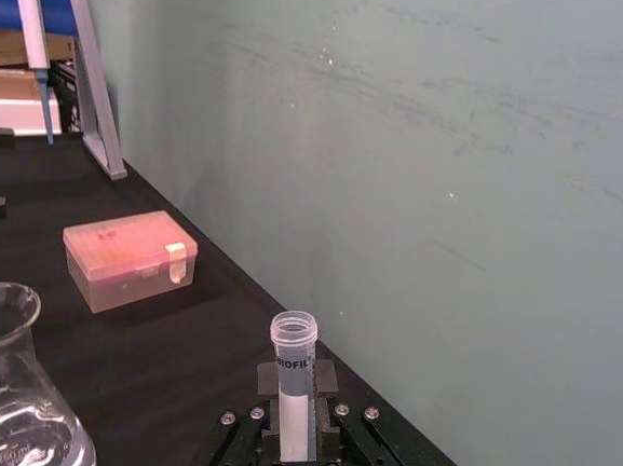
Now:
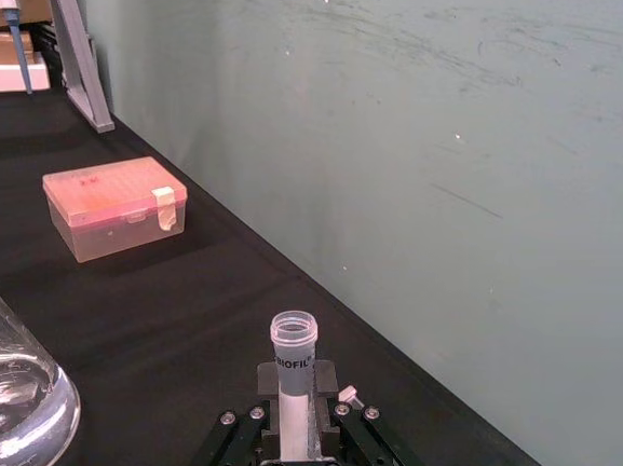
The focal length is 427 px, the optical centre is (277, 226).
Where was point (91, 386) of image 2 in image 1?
[104, 438]
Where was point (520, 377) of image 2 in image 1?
[512, 430]
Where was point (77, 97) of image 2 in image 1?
[92, 144]
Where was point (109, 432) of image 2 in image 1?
out of view
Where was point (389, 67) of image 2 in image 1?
[388, 127]
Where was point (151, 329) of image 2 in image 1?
[161, 382]
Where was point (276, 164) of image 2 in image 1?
[278, 209]
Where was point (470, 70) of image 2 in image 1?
[463, 136]
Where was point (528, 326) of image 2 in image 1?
[519, 380]
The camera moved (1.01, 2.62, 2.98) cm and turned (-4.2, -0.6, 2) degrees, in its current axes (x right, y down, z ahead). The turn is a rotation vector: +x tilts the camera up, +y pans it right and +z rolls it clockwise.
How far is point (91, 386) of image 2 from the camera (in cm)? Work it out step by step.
In image 1: (104, 438)
Lens distortion: small
Corrected for the turn = (104, 438) rotated by (4.2, 0.6, -2) degrees = (121, 405)
Shift in x = 121 - 91 = 30 px
Pixels from centre = 121 - 277 = -156 px
Depth = (focal length * move right - pixels from centre * move ahead) / shift = (427 * 1.01 - (-156) * 2.98) / 30 = (431.27 - (-464.88)) / 30 = 896.15 / 30 = 29.9 cm
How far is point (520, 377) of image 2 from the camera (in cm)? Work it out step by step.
In image 1: (512, 430)
Lens distortion: small
Corrected for the turn = (512, 430) rotated by (4.2, 0.6, -2) degrees = (517, 386)
Shift in y = 386 - 377 = 9 px, too small to triangulate
Depth: about 65.3 cm
